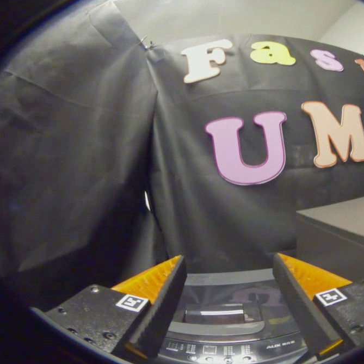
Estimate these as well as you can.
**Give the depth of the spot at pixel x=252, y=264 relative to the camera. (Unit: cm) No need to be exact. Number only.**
48

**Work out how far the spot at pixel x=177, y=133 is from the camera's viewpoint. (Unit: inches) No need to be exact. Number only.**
22

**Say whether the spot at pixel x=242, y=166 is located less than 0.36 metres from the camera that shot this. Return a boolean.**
false

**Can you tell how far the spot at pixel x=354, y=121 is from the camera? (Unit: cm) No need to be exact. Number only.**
37

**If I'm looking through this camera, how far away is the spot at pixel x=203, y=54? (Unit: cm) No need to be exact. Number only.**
56

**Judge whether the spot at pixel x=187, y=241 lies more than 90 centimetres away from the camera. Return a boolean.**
false

